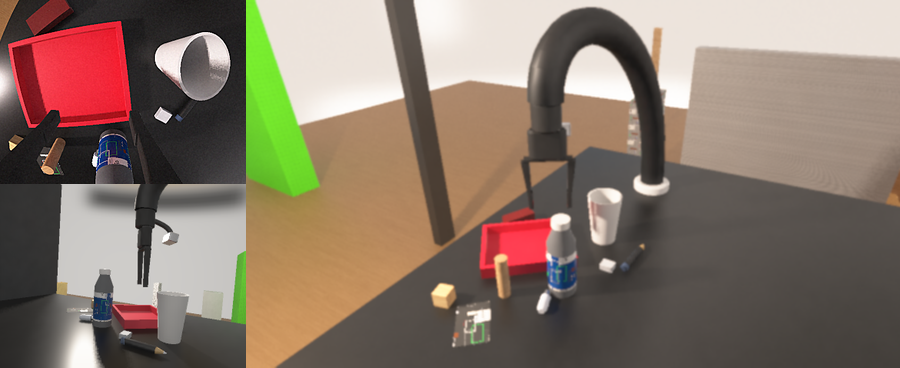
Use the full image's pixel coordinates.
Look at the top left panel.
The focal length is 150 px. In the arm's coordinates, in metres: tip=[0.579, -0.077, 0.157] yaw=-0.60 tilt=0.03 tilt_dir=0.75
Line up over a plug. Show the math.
Plug: pixel (95, 158)
Going straight down, the gripper lands at: (100, 86)
Error right in the picture ≈ -0.014 m
Error up in the picture ≈ -0.138 m
Picture right, in the arm's axes = (cos(yaw), sin(yaw)) = (cos(-0.60), sin(-0.60)) = (0.825, -0.565)
Picture up, in the arm's axes = (-sin(yaw), cos(yaw)) = (0.565, 0.825)
Move = error right × picture right + error up × picture up = -0.014 × (0.825, -0.565) + (-0.138) × (0.565, 0.825) = (-0.090, -0.106) m
Target = tip + move = (0.579, -0.077) + (-0.090, -0.106) = (0.489, -0.183) m
Length of the move = √((-0.090)² + (-0.106)²) = 0.139 m
Lined up to begin with (within 0.02 m)? 0.139 ≥ 0.02, so no
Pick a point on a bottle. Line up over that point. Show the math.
Bottle: pixel (113, 163)
Going straight down, the gripper lands at: (100, 86)
Error right in the picture ≈ 0.018 m
Error up in the picture ≈ -0.080 m
Picture right, in the arm's axes = (cos(yaw), sin(yaw)) = (cos(-0.60), sin(-0.60)) = (0.825, -0.565)
Picture up, in the arm's axes = (-sin(yaw), cos(yaw)) = (0.565, 0.825)
Move = error right × picture right + error up × picture up = 0.018 × (0.825, -0.565) + (-0.080) × (0.565, 0.825) = (-0.030, -0.076) m
Target = tip + move = (0.579, -0.077) + (-0.030, -0.076) = (0.549, -0.153) m
Length of the move = √((-0.030)² + (-0.076)²) = 0.082 m
Lined up to begin with (within 0.02 m)? 0.082 ≥ 0.02, so no
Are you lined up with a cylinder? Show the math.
Cylinder: pixel (53, 156)
Going straight down, the gripper lands at: (100, 86)
Error right in the picture ≈ -0.078 m
Error up in the picture ≈ -0.104 m
Picture right, in the arm's axes = (cos(yaw), sin(yaw)) = (cos(-0.60), sin(-0.60)) = (0.825, -0.565)
Picture up, in the arm's axes = (-sin(yaw), cos(yaw)) = (0.565, 0.825)
Move = error right × picture right + error up × picture up = -0.078 × (0.825, -0.565) + (-0.104) × (0.565, 0.825) = (-0.123, -0.042) m
Target = tip + move = (0.579, -0.077) + (-0.123, -0.042) = (0.456, -0.119) m
Length of the move = √((-0.123)² + (-0.042)²) = 0.130 m
Lined up (within 0.02 m)? 0.130 ≥ 0.02, so no
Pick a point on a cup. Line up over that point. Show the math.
Cup: pixel (196, 64)
Going straight down, the gripper lands at: (100, 86)
Error right in the picture ≈ 0.135 m
Error up in the picture ≈ 0.039 m
Picture right, in the arm's axes = (cos(yaw), sin(yaw)) = (cos(-0.60), sin(-0.60)) = (0.825, -0.565)
Picture up, in the arm's axes = (-sin(yaw), cos(yaw)) = (0.565, 0.825)
Move = error right × picture right + error up × picture up = 0.135 × (0.825, -0.565) + 0.039 × (0.565, 0.825) = (0.133, -0.044) m
Target = tip + move = (0.579, -0.077) + (0.133, -0.044) = (0.712, -0.121) m
Length of the move = √(0.133² + (-0.044)²) = 0.140 m
Lined up to begin with (within 0.02 m)? 0.140 ≥ 0.02, so no
